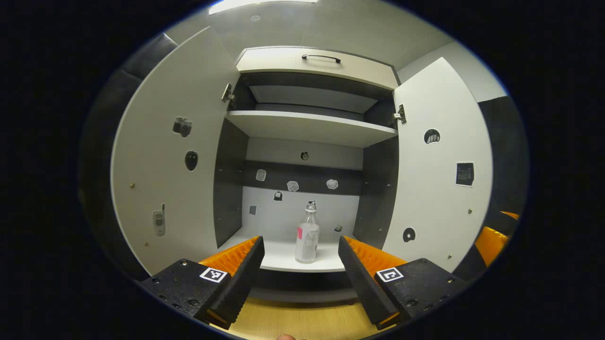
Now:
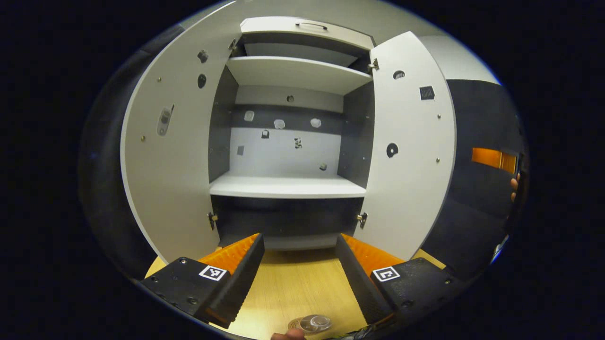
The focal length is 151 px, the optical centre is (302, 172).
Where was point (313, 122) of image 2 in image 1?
[329, 183]
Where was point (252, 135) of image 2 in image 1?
[264, 196]
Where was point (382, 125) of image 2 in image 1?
[403, 203]
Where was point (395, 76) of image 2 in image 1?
[426, 139]
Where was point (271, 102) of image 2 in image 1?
[283, 160]
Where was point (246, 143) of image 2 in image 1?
[259, 203]
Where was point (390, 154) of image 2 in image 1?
[406, 239]
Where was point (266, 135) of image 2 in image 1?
[279, 197]
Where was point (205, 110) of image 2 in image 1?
[203, 191]
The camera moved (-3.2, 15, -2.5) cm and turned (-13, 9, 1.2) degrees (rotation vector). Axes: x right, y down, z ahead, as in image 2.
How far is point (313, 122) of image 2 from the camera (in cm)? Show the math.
In image 1: (329, 183)
Lens distortion: too large to triangulate
Depth ~ 60.1 cm
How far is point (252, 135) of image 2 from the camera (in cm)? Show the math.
In image 1: (264, 196)
Lens distortion: too large to triangulate
Depth ~ 57.4 cm
